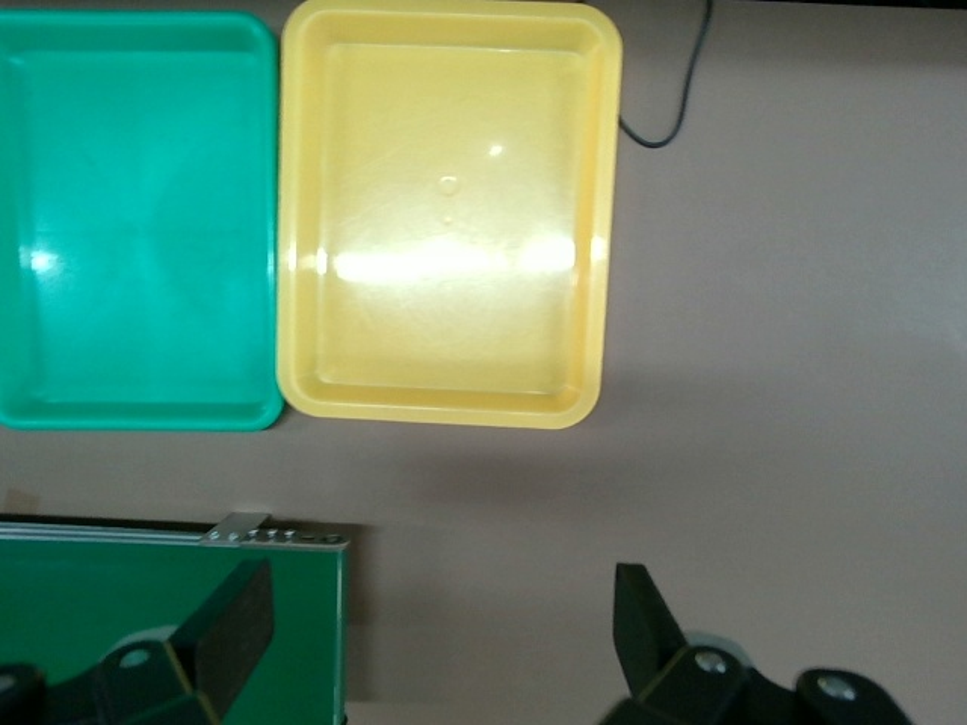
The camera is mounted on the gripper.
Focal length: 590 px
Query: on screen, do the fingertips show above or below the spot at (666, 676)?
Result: Above.
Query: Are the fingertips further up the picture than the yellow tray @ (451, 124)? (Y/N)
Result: N.
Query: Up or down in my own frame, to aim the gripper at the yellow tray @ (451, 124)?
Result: Up.
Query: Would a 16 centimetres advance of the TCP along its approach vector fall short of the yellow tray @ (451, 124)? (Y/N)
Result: Y.
